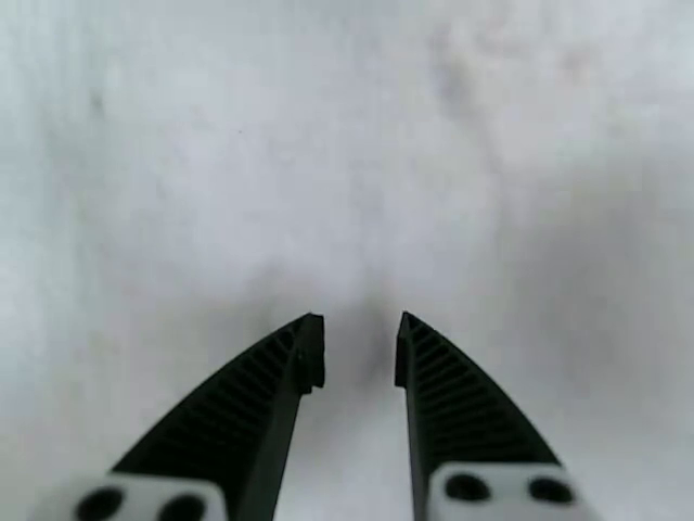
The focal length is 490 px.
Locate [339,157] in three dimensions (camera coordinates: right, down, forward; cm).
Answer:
(-0.2, -2.8, 13.6)

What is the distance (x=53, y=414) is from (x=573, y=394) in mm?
148

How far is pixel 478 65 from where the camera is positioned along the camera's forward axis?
13.0 centimetres

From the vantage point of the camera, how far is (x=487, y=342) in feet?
0.422

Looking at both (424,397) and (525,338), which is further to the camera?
(525,338)

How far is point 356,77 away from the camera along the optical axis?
5.35 inches

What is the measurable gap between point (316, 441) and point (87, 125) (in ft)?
0.375

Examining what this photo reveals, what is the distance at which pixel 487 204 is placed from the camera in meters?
0.130

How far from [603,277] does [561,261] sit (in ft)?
0.035

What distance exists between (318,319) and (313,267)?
15mm

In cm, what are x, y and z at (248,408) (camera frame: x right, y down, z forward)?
(-1.9, 2.9, 9.6)

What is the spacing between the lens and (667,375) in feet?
0.396

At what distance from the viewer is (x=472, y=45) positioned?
0.131m

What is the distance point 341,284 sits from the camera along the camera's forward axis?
5.33 inches

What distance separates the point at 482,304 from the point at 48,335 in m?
0.128

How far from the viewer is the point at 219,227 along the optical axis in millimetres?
141

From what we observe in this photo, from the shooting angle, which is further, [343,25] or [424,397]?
[343,25]

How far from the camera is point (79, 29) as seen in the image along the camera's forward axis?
14.9cm

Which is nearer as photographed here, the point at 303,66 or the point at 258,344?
the point at 258,344

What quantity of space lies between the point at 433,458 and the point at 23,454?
0.133 m

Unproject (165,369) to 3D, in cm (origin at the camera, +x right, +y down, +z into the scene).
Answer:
(-5.3, 3.2, 14.3)
